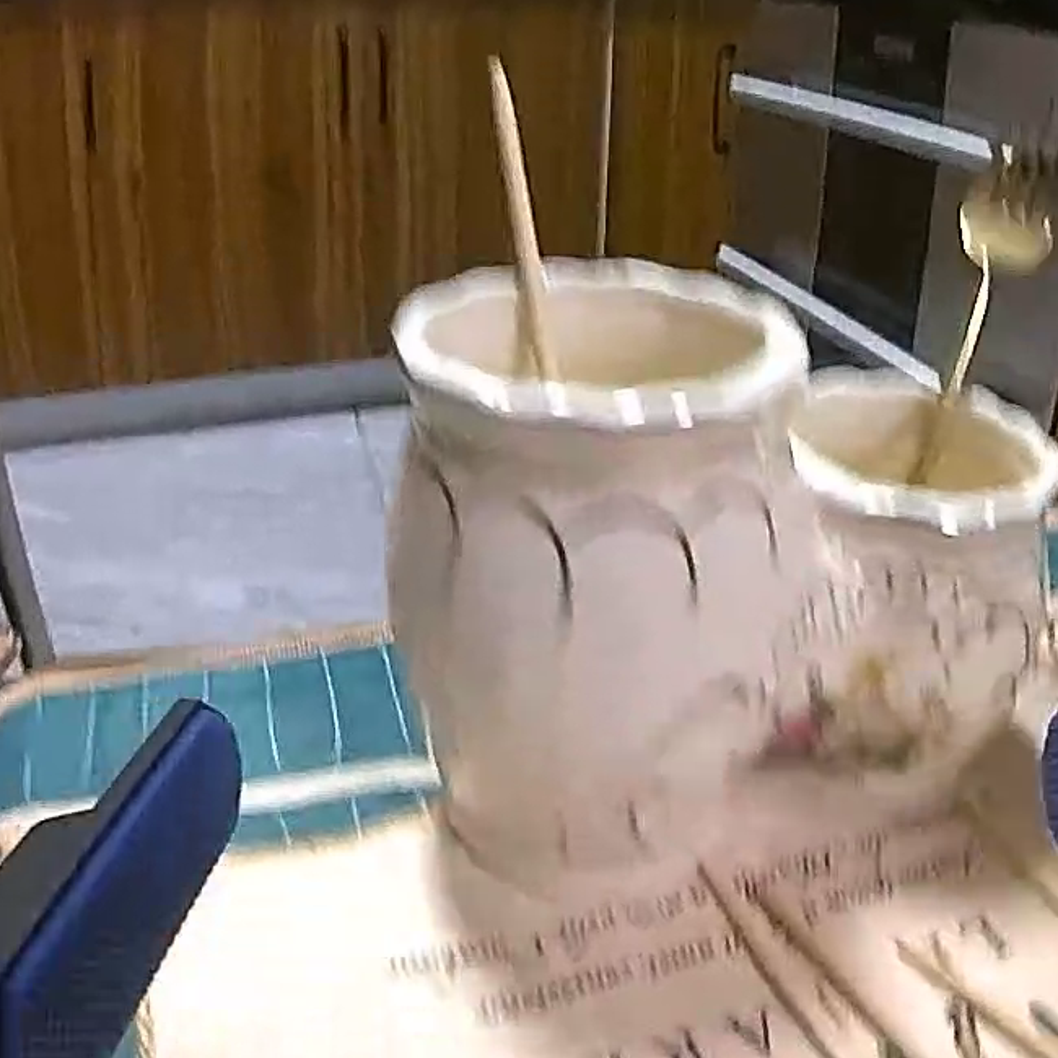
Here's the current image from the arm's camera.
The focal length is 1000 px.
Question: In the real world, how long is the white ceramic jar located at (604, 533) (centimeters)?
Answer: Roughly 14.3 cm.

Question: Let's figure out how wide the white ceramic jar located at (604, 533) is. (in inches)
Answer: Roughly 3.4 in.

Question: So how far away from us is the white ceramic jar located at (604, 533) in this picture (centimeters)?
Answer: Roughly 18.0 cm.

